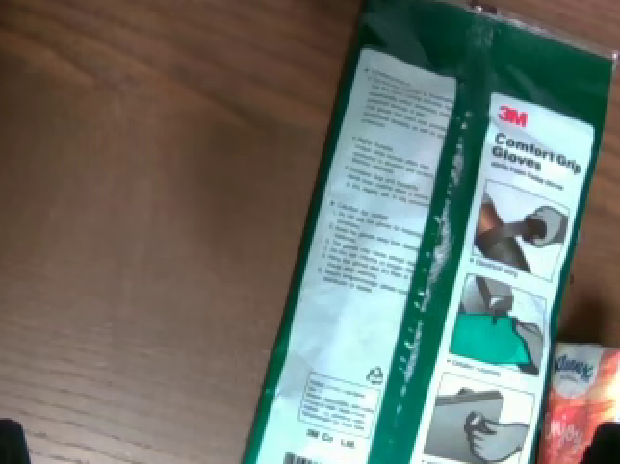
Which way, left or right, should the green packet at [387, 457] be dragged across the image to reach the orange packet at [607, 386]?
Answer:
right
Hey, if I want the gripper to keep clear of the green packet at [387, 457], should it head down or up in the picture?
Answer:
up
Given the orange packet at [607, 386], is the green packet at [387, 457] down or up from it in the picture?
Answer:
down
